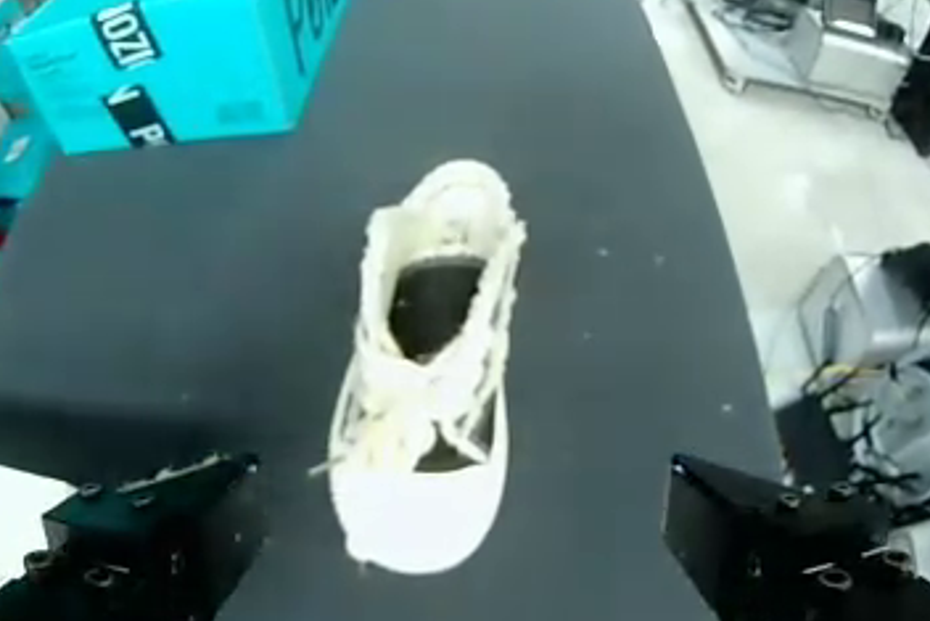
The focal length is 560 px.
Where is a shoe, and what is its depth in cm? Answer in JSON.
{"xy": [421, 434], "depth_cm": 26.1}
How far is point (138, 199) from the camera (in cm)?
44.9
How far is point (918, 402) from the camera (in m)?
0.769
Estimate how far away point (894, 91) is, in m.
1.640
